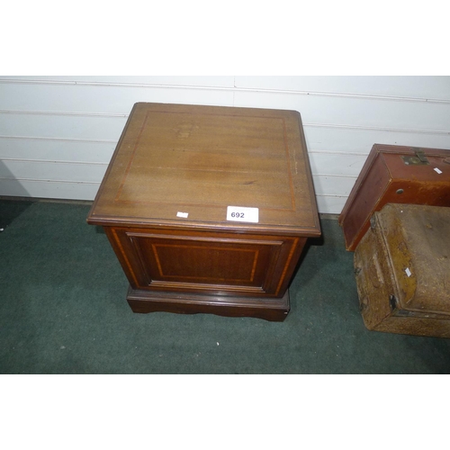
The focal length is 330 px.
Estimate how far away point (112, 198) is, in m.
0.66
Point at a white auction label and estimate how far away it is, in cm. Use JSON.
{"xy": [242, 214], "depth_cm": 64.6}
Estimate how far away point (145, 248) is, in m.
0.74
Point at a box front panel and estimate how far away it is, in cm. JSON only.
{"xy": [205, 262], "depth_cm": 76.8}
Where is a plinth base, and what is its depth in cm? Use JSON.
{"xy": [210, 305], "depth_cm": 87.8}
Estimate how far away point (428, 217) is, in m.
0.82
